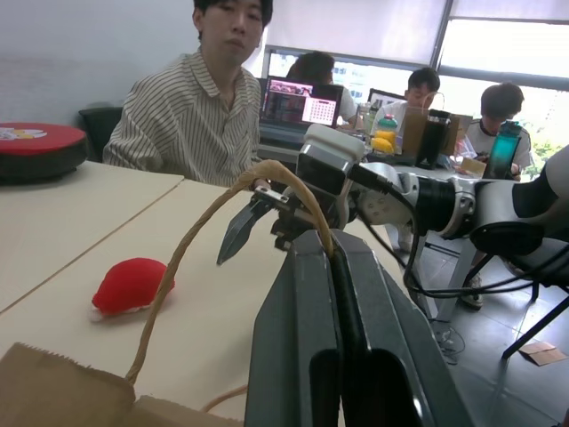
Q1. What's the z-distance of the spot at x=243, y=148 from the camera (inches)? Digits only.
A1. 41.2

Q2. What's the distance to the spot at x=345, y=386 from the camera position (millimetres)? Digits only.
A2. 63

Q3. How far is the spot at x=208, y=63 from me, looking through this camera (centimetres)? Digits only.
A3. 88.8

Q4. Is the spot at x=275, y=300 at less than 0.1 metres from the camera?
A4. yep

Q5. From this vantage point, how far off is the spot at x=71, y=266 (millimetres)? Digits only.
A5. 412

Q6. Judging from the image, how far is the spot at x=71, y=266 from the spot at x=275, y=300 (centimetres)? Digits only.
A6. 42.7

